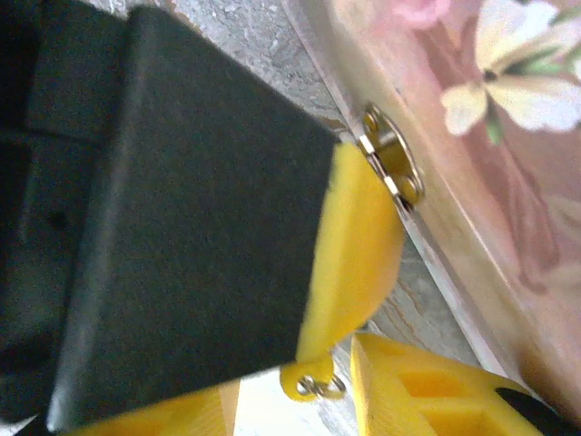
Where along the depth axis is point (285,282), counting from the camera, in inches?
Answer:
2.0 inches.
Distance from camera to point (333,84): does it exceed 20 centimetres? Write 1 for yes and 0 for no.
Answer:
0
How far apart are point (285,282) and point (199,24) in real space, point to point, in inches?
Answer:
6.9 inches.
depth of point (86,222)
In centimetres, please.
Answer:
4.5 centimetres.
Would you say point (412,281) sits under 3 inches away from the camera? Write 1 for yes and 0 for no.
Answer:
0
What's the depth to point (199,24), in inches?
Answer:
7.1 inches.
